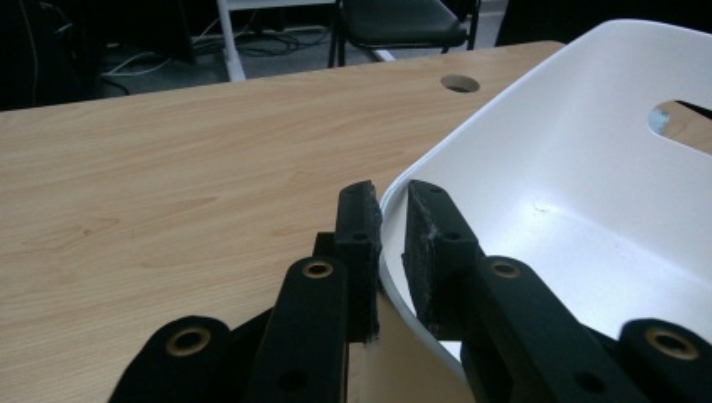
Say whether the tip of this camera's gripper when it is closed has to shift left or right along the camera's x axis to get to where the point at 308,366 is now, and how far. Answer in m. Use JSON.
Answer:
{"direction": "left", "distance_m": 0.016}

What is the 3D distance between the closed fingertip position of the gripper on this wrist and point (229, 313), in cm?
15.9

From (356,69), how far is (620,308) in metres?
0.387

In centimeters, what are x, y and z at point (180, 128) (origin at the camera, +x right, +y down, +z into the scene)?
(-17.8, -7.5, 36.9)

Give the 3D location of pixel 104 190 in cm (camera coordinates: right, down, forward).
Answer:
(-20.9, -1.0, 30.1)

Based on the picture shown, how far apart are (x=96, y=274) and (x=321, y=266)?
0.795 ft

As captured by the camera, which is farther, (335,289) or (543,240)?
(543,240)

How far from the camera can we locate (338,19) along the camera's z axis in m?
1.092

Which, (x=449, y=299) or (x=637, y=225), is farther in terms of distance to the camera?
(x=637, y=225)

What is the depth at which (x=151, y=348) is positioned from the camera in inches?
2.19

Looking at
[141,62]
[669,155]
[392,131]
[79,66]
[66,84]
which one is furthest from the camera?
[141,62]

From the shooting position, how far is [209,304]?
23.3 cm

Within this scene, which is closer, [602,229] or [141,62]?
[602,229]

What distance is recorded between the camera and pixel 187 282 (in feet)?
0.797

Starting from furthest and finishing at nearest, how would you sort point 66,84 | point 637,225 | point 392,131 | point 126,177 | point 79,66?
point 79,66 > point 66,84 > point 392,131 > point 126,177 > point 637,225

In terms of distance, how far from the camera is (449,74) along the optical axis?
0.487 meters

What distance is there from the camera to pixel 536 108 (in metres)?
0.220

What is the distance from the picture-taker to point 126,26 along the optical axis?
5.211ft

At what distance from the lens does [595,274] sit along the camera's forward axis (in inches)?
9.85

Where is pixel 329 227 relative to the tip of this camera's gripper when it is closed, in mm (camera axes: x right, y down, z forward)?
(-30, 12, 170)

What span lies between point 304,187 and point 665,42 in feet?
0.857

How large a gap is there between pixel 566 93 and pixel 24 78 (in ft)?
4.556

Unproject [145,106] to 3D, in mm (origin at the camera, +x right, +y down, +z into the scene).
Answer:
(-229, -104, 394)

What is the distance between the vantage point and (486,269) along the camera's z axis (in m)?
0.071

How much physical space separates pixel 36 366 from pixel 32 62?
123.7 cm

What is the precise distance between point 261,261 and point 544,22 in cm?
135.8

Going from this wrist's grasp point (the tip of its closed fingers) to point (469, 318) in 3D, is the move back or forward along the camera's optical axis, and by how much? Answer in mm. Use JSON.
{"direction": "back", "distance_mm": 40}
